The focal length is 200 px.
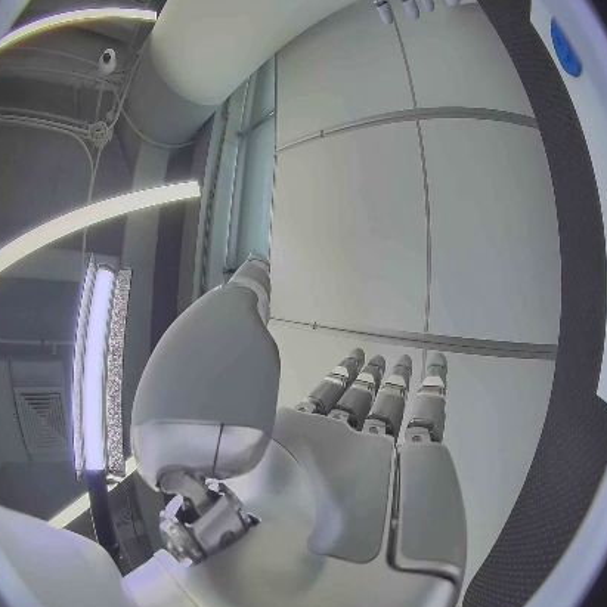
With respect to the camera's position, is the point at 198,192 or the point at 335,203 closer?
the point at 335,203

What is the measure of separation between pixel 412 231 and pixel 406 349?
41.9 centimetres

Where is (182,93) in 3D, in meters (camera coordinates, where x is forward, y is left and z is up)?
(1.014, 0.886, 1.273)

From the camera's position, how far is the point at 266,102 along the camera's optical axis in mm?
1626

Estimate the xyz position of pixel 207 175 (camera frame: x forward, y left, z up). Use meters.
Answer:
(1.560, 0.869, 0.949)

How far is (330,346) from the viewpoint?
1.04 metres

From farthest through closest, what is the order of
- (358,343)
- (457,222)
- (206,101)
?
(206,101) > (358,343) > (457,222)

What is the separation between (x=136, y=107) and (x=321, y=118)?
1.60 meters

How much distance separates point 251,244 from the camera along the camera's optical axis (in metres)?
1.81

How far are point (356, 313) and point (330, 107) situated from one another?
95.4 cm

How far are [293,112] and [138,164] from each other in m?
1.51

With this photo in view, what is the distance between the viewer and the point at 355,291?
0.96 m

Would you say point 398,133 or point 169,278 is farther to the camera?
point 169,278

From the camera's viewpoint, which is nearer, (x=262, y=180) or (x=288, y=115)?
(x=288, y=115)

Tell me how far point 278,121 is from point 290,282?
886 mm

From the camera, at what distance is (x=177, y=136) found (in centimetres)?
144.8

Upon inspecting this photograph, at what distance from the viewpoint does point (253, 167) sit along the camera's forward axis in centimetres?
176.4

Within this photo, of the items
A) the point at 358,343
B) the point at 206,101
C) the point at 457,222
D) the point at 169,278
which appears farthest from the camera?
the point at 169,278

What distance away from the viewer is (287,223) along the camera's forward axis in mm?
1158

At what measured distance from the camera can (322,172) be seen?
3.321ft

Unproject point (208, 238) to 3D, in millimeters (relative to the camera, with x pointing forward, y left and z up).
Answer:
(1726, 892, 496)

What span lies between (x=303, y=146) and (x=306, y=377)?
1073mm

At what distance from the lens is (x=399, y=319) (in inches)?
33.58
